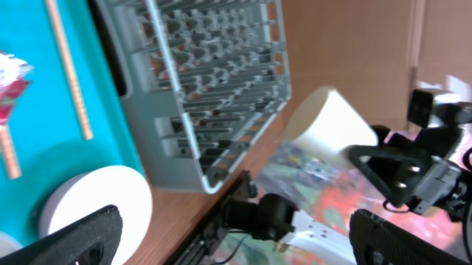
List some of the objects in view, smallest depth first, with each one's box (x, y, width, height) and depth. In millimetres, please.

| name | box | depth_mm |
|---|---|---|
| blue tray | [0, 0, 142, 245] | 256 |
| wooden stick | [46, 0, 48, 140] | 261 |
| gray dish rack | [91, 0, 200, 194] | 481 |

